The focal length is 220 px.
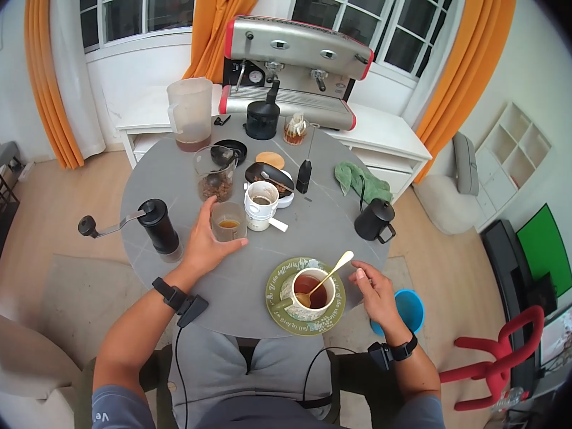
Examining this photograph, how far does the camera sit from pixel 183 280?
0.33 meters

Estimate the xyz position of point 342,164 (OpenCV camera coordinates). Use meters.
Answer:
(0.175, -0.151, 0.648)

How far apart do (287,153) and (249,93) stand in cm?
38.6

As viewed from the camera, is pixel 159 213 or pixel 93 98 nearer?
pixel 159 213

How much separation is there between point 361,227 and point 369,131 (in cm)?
81.9

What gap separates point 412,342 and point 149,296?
0.49 m

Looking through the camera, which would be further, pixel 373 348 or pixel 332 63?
pixel 332 63

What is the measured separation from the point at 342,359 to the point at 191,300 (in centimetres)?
55.6

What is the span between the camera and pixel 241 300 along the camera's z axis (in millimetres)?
405

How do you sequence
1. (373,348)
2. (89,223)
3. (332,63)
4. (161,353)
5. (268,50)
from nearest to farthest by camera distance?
(89,223), (373,348), (161,353), (268,50), (332,63)

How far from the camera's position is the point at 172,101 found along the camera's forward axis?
47.4 cm

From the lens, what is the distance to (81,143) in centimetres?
102.2

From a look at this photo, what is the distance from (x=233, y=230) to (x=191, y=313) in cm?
18.1

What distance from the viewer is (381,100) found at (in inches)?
53.80

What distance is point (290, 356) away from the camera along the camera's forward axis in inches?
18.38

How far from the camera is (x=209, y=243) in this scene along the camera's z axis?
37.4 centimetres

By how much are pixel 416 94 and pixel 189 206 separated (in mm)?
1669

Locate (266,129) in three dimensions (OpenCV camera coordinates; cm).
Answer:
(-6.4, -28.7, 70.6)

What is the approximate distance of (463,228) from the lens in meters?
1.54

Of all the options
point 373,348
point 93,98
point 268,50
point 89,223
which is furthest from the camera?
point 93,98

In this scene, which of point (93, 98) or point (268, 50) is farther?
point (93, 98)

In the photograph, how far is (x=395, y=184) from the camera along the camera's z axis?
1.36 m

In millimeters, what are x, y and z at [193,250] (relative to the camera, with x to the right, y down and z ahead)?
(-162, 65, 362)
